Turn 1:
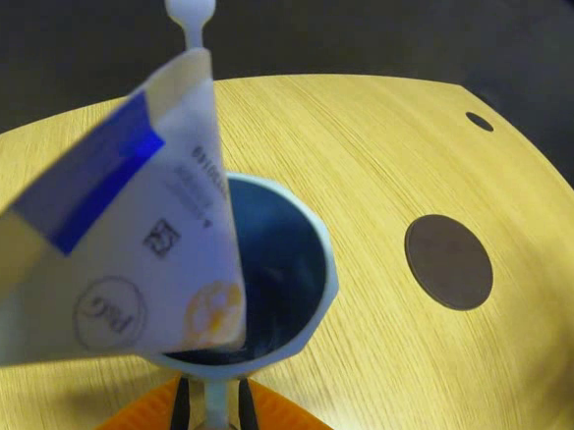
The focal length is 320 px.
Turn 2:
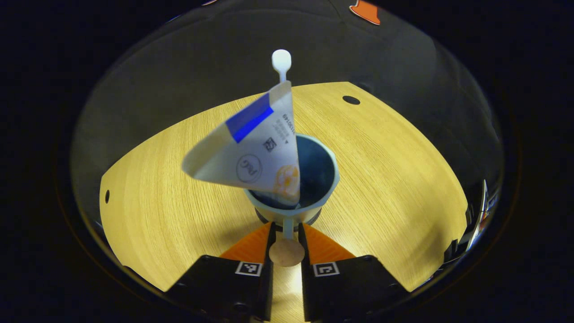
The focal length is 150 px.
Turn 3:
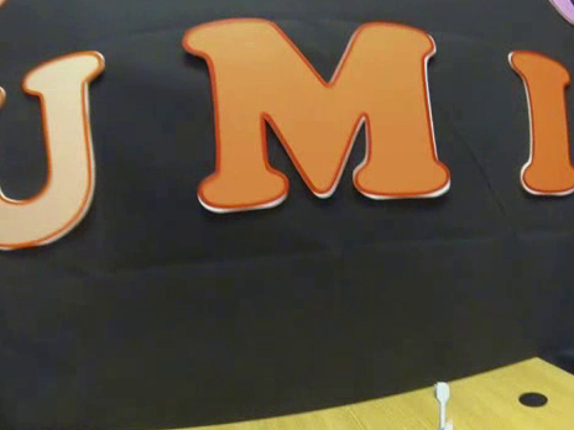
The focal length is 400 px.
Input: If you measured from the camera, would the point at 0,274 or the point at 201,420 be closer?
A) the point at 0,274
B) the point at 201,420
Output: A)
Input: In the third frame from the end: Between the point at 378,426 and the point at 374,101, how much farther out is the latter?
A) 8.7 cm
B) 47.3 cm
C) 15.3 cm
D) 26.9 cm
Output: D)
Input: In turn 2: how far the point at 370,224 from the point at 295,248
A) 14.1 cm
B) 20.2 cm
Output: B)
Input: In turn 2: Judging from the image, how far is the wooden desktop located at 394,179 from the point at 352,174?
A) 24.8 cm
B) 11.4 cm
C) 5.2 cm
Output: B)
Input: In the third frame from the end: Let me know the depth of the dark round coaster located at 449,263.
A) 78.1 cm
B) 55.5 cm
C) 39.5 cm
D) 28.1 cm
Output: D)
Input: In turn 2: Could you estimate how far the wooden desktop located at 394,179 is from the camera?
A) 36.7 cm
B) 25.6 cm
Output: B)
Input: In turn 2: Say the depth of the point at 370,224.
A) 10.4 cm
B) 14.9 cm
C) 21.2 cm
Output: C)
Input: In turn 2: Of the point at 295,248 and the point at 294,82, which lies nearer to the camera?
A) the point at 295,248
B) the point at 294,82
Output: A)
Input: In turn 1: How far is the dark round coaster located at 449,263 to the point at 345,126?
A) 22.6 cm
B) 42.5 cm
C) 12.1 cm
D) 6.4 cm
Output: A)
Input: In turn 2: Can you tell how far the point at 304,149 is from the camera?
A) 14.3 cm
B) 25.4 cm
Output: A)
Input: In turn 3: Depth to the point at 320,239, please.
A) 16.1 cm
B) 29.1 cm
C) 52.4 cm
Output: C)
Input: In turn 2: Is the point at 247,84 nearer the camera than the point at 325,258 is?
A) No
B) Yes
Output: A)
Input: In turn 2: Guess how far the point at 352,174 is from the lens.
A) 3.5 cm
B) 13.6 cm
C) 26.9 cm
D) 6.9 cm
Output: C)
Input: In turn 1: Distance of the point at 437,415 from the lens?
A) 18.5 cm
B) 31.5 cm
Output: A)
